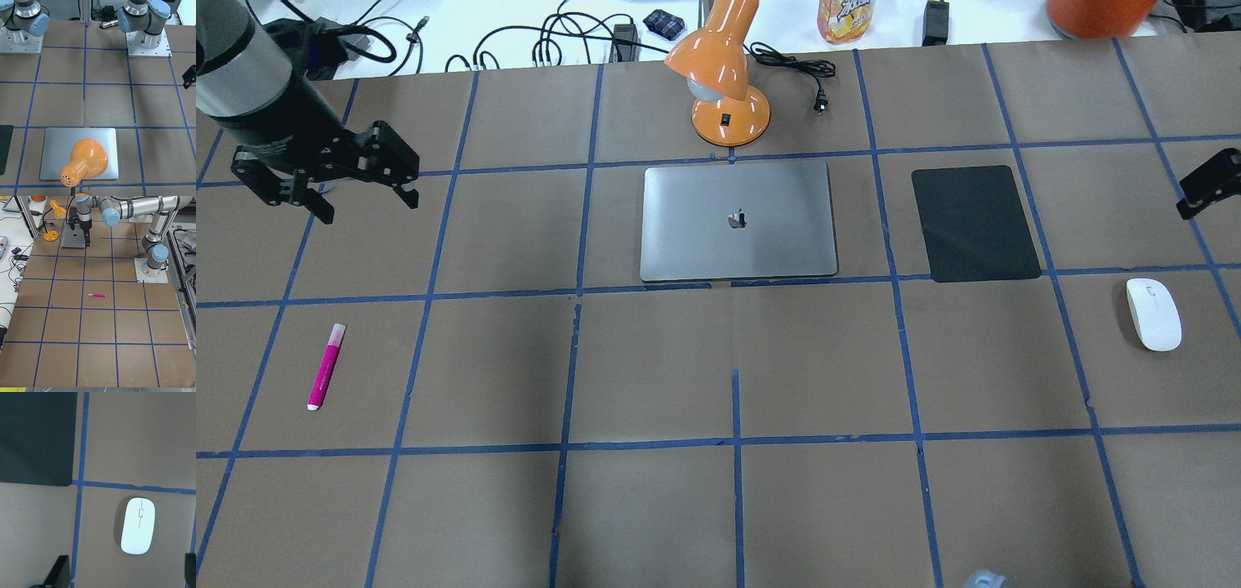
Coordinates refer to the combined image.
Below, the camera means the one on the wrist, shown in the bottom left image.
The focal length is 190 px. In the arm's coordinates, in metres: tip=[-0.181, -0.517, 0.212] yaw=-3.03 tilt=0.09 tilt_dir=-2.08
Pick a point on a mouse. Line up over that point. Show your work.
Mouse: pixel (139, 525)
Going straight down, the gripper lands at: (112, 515)
Gap right in the picture ~ 0.048 m
Gap up in the picture ~ -0.017 m
Picture right, in the arm's axes = (cos(yaw), sin(yaw)) = (cos(-3.03), sin(-3.03)) = (-0.994, -0.111)
Picture up, in the arm's axes = (-sin(yaw), cos(yaw)) = (0.111, -0.994)
Move = gap right * picture right + gap up * picture up = 0.048 * (-0.994, -0.111) + (-0.017) * (0.111, -0.994) = (-0.050, 0.012) m
New position = tip + move = (-0.181, -0.517) + (-0.050, 0.012) = (-0.231, -0.505) m
Length of the move = sqrt((-0.050)**2 + 0.012**2) = 0.051 m
Already lined up (within 0.02 m)? 0.051 >= 0.02, so no
